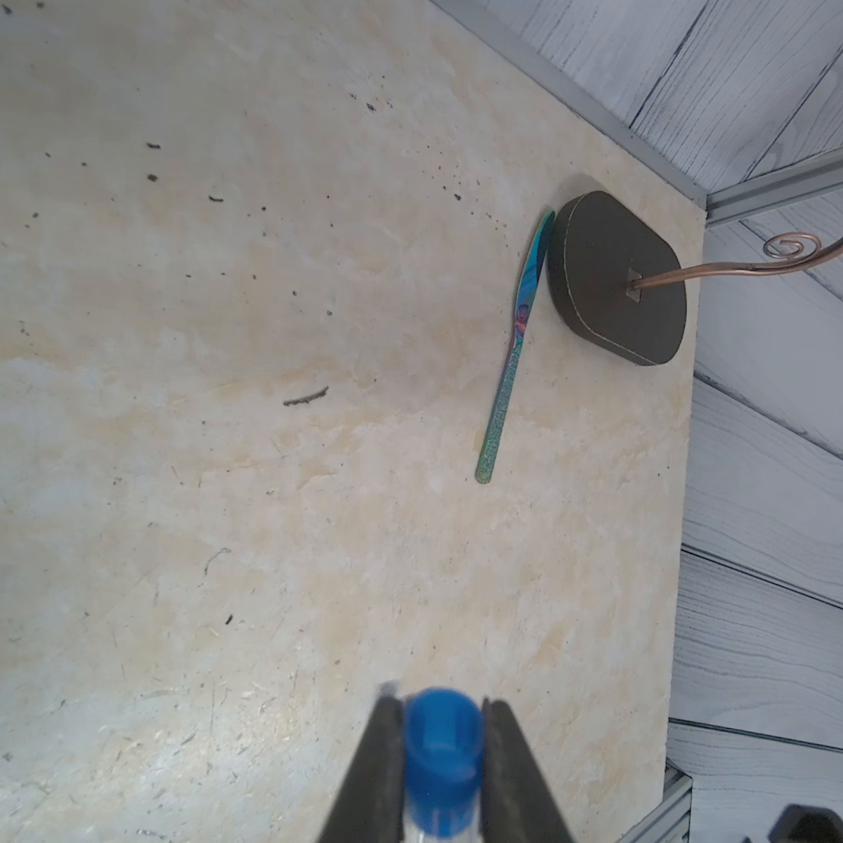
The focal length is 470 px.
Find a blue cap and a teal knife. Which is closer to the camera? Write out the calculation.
Blue cap: at (442, 744), depth ≈ 8.2 cm
Teal knife: at (512, 350), depth ≈ 38.2 cm
Compare the depths: 8.2 < 38.2
Closer to the camera: blue cap
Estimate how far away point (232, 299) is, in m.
0.25
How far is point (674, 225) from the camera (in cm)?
53.4
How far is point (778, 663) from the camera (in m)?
0.58
